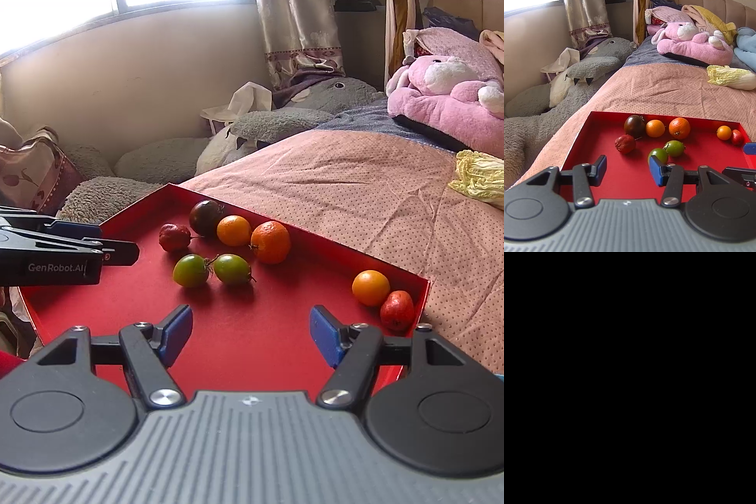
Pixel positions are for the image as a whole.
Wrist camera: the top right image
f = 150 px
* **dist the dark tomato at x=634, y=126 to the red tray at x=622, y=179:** 3.7 inches.
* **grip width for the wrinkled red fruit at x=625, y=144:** 1.3 inches.
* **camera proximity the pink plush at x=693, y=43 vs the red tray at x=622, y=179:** The red tray.
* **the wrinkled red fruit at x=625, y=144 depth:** 9.2 inches.
